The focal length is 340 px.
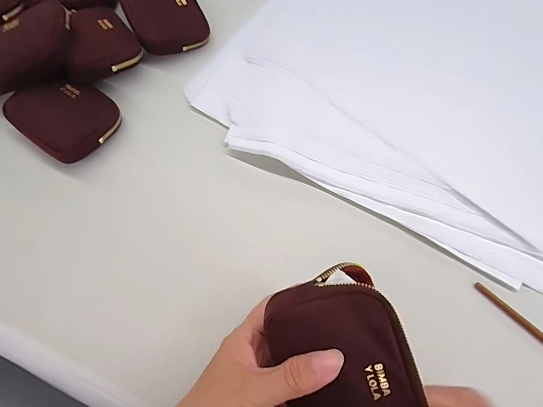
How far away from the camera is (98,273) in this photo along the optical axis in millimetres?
588

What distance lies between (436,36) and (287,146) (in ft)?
0.918

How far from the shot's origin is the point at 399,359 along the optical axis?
0.686 ft

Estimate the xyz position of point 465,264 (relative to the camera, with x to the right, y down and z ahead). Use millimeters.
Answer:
(170, 55, 316)

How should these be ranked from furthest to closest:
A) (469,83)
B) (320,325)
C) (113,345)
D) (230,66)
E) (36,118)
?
(113,345)
(469,83)
(230,66)
(36,118)
(320,325)

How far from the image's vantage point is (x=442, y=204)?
327 millimetres

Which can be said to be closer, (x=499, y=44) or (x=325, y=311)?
(x=325, y=311)

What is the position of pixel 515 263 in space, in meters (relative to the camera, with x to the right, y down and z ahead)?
(0.212, 0.054, 0.318)

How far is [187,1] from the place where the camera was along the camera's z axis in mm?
394

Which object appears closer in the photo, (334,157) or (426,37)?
(334,157)

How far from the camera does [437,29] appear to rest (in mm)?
469

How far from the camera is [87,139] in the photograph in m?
0.321

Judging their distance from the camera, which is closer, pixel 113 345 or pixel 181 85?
pixel 181 85

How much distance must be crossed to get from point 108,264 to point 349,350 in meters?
0.501

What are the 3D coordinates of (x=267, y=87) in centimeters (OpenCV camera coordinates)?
(-0.6, -12.4, 36.9)

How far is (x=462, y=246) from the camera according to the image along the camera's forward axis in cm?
32.0

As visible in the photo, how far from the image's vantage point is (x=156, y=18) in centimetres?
37.0

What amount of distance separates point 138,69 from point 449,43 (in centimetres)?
38.5

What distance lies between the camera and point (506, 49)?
451 millimetres

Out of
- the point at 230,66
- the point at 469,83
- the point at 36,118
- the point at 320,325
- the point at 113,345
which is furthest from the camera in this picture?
the point at 113,345

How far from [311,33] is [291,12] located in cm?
3.8

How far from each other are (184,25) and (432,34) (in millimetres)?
316

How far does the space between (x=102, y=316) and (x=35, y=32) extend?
18.80 inches
